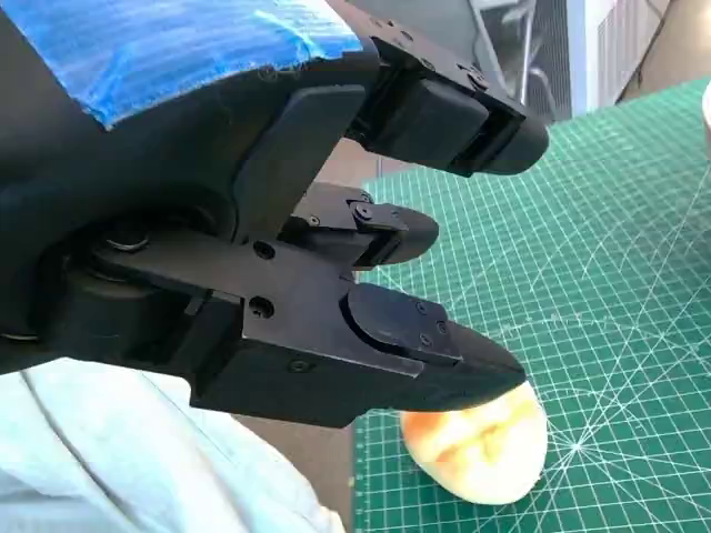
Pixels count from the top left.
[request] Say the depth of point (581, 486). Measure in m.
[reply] 0.209
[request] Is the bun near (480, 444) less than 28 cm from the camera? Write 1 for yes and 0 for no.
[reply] 1
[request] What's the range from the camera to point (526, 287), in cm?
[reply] 30.9
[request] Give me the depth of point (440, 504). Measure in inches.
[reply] 8.9
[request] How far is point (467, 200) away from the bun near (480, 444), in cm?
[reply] 26.5
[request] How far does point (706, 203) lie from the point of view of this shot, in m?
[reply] 0.305
